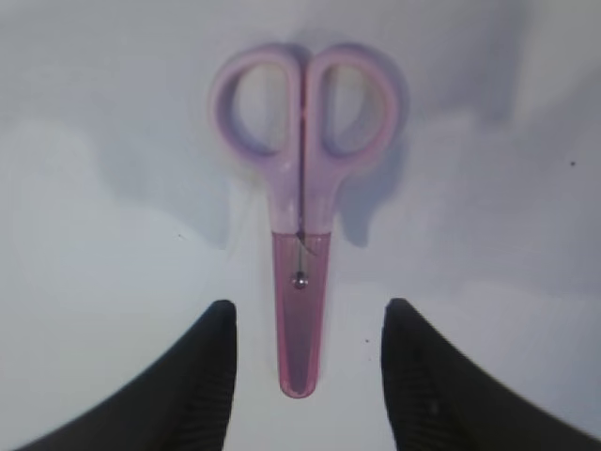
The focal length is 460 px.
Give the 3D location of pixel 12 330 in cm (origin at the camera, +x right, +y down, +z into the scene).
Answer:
(-10.3, 4.3, 16.7)

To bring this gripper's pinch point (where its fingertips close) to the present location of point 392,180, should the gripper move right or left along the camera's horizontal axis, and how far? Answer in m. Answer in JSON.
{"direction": "right", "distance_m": 0.026}

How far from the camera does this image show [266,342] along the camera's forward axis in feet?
0.552

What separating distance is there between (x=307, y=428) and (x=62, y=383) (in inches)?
3.77

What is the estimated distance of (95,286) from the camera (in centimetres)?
15.9

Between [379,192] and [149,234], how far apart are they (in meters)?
0.075

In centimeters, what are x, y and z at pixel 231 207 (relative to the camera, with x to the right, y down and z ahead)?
(-2.2, -0.1, 14.7)

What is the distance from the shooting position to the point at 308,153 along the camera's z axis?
5.43 inches

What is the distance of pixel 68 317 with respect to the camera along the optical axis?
0.539 feet

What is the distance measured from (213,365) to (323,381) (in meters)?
0.092

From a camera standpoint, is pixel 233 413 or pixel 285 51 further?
pixel 233 413

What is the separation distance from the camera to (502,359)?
170mm

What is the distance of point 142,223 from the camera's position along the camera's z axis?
150 millimetres

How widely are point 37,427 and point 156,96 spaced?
146 millimetres

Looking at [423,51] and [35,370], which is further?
[35,370]

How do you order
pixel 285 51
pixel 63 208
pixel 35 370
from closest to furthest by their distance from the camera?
pixel 285 51 < pixel 63 208 < pixel 35 370

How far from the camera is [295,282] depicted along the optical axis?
154 millimetres

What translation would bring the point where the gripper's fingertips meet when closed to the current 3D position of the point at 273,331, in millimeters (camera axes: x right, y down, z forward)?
(-12, 12, 46)

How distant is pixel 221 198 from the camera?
0.478 feet

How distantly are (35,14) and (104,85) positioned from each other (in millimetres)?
24

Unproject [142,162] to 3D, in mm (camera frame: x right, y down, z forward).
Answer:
(-48, -15, 141)

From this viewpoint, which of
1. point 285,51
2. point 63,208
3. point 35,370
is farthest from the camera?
point 35,370

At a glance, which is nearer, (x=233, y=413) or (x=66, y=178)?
(x=66, y=178)

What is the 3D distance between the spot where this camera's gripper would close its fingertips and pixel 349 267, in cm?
3.9

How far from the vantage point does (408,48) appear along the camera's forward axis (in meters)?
0.128

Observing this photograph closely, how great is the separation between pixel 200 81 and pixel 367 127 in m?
0.050

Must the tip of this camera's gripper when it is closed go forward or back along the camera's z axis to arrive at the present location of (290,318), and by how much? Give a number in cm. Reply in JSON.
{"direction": "forward", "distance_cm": 3.9}
